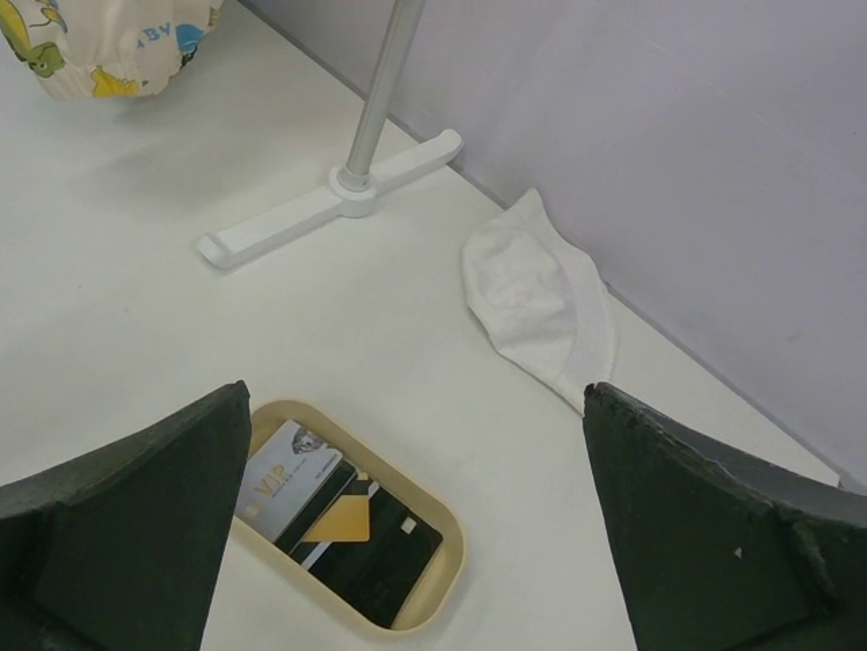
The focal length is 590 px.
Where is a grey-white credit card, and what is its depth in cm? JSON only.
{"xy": [294, 461], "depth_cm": 44.0}
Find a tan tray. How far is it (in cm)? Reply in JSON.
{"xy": [442, 573], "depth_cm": 43.0}
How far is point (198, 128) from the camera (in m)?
0.64
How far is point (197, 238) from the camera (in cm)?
55.2
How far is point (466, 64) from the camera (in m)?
0.69
